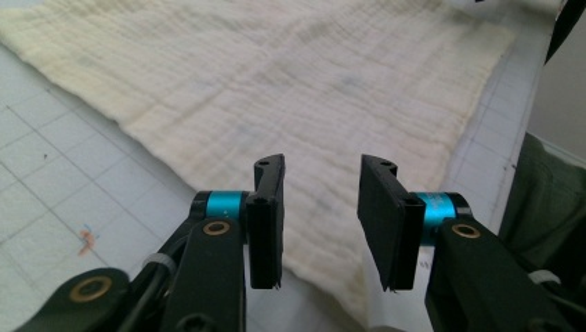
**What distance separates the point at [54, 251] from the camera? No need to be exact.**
5 inches

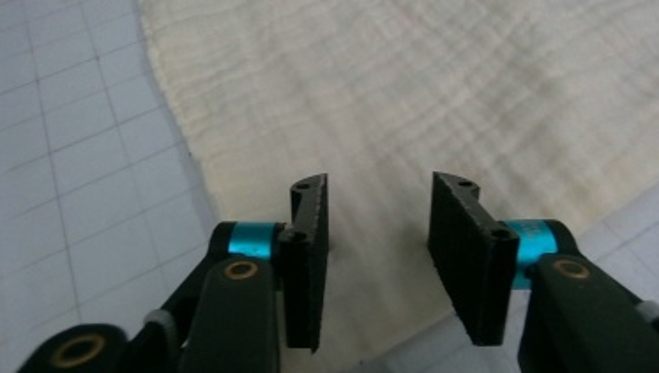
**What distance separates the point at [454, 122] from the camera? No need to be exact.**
5 inches

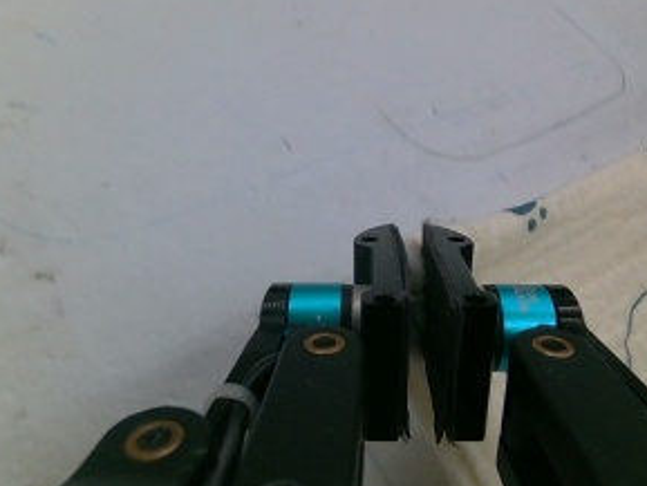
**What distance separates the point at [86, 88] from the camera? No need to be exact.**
7 inches

